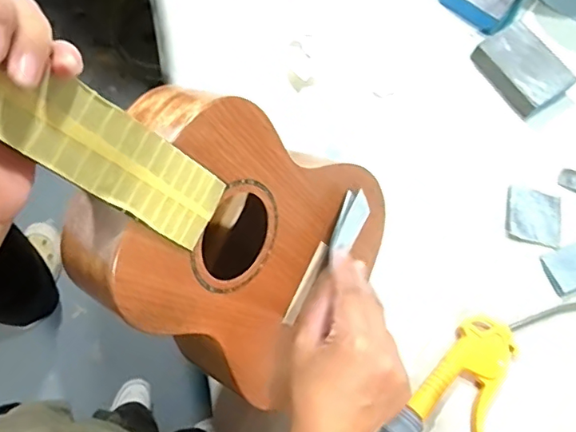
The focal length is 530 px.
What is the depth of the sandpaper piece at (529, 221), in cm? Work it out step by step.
Endpoints: (532, 189), (532, 244)
Physical size ≈ 5.8 cm
Size in pixels = 244 - 189 = 55 px
Distance = focal length · physical size / size in pixels = 530 · 5.8 / 55 = 55.9 cm
